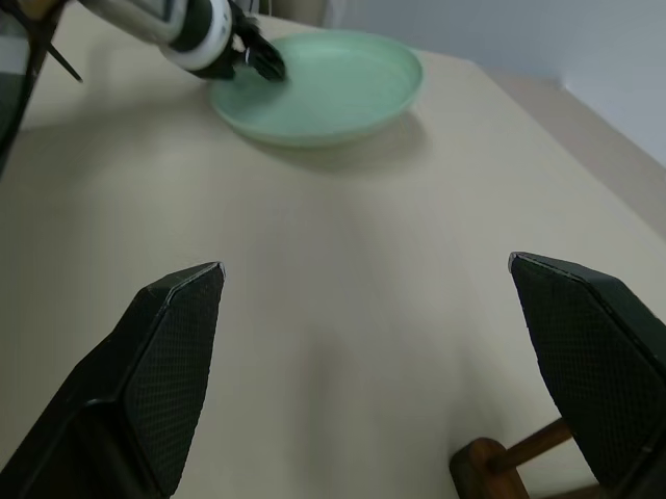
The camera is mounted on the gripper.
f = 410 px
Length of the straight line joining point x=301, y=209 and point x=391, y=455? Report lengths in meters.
0.178 m
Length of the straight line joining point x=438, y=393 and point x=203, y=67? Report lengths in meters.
0.303 m
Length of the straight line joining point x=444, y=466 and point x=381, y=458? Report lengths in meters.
0.033 m
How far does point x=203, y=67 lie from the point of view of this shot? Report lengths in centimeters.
33.6 cm
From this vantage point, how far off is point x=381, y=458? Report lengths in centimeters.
19.0 cm
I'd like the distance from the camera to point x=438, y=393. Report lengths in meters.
0.221 m
